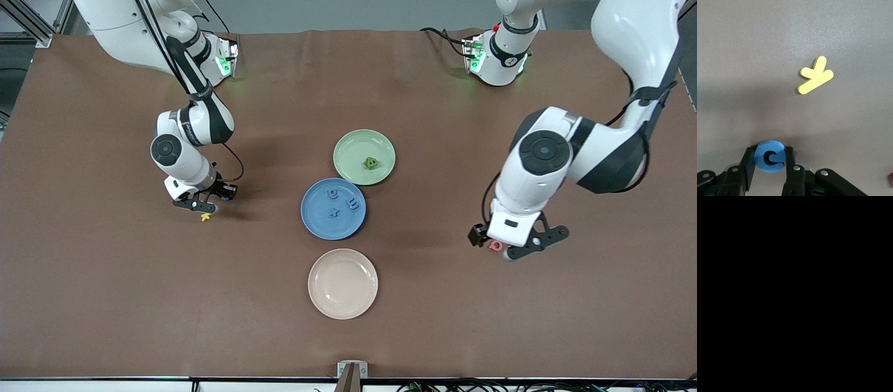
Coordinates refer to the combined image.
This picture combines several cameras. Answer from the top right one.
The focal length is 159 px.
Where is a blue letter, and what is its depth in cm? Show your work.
Position in the image: (769, 156)
Edge pixels: (769, 140), (769, 172)
Span in the image = 172 − 140 = 32 px
Real span ≈ 3.1 cm
Distance from the camera = focal length × real span ÷ span in the image = 159 × 3.1 ÷ 32 = 15.4 cm
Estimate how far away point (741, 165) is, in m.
0.124
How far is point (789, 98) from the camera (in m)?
0.149
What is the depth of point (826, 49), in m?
0.141
